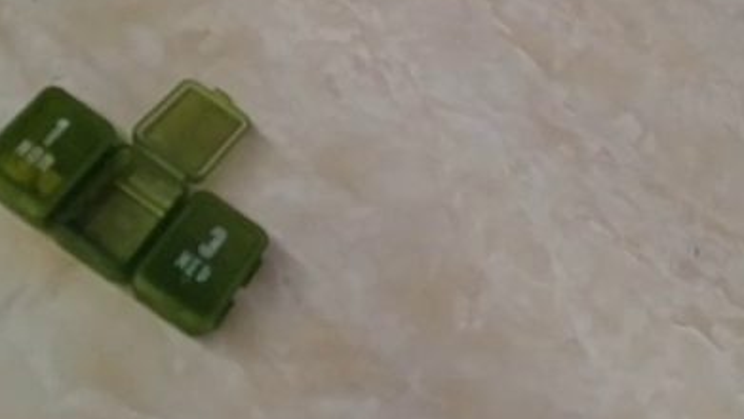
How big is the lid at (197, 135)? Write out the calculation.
Actual size ~ 2.8 cm
Opposite edges: (163, 101), (221, 159)
Size in pixels = sqrt((221 - 163)**2 + (159 - 101)**2) = 82 px
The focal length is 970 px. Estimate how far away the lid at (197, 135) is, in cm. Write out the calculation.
Distance from the camera = focal length * actual size / size in pixels = 970 * 2.8 / 82 = 33.1 cm
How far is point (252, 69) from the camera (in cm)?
36.9
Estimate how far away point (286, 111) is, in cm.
36.5
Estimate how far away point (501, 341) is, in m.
0.350
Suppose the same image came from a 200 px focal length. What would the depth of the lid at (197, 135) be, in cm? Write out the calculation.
Distance from the camera = focal length * actual size / size in pixels = 200 * 2.8 / 82 = 6.8 cm
